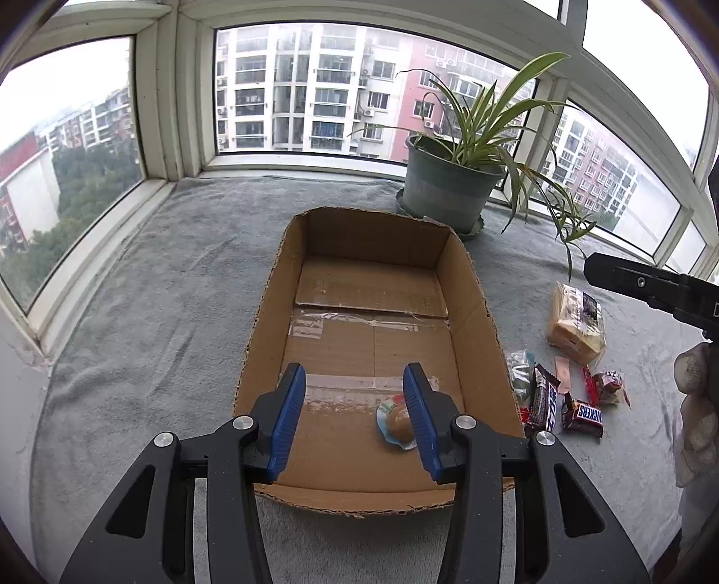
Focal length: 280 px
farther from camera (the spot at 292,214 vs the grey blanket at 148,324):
The spot at 292,214.
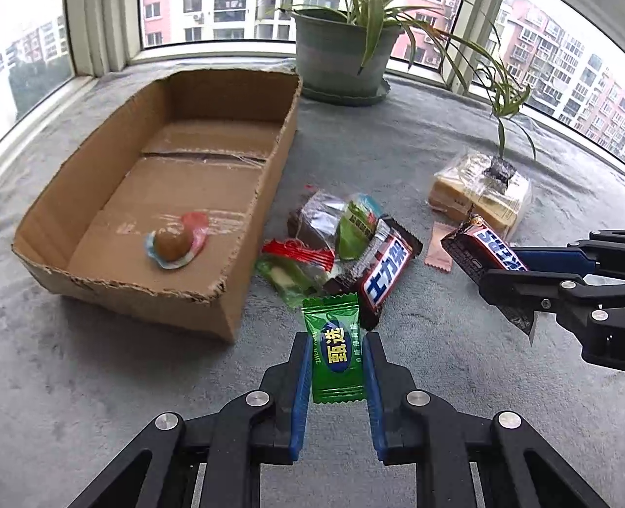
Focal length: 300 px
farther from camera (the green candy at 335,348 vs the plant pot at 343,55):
The plant pot.
